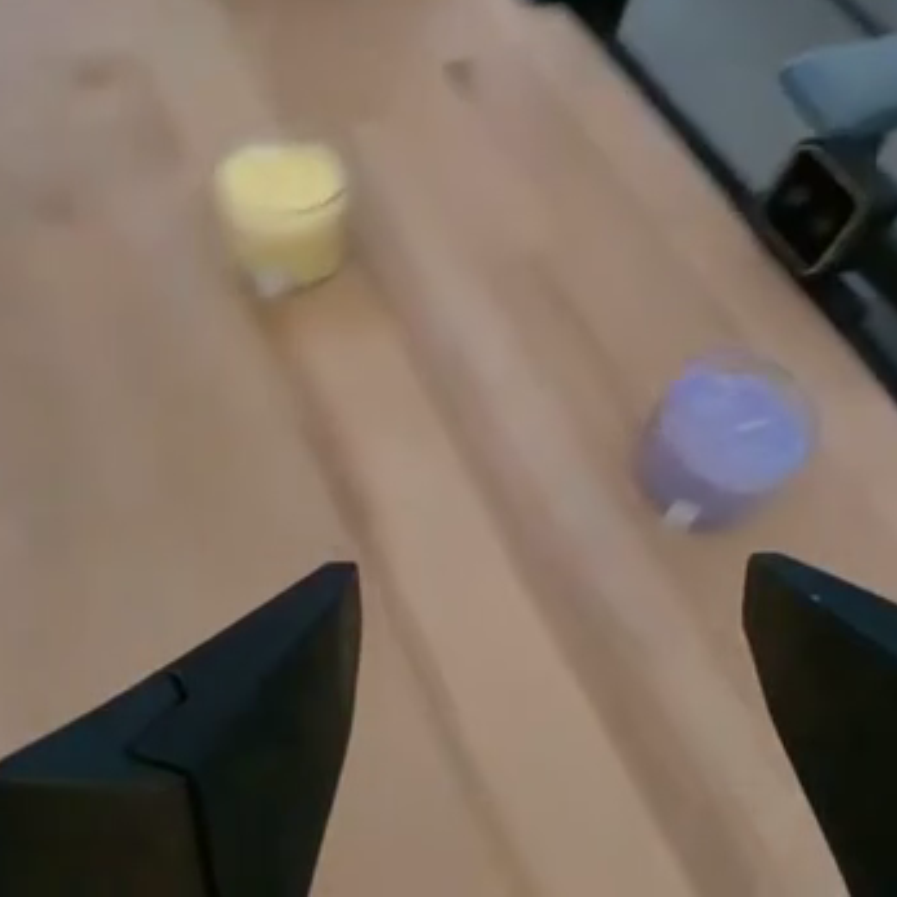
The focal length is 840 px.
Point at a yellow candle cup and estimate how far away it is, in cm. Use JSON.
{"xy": [283, 210], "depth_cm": 30.0}
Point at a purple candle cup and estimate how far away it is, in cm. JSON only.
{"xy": [727, 432], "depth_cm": 28.0}
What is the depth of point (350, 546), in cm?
27.5
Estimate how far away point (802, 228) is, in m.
0.36
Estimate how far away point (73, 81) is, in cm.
37.5
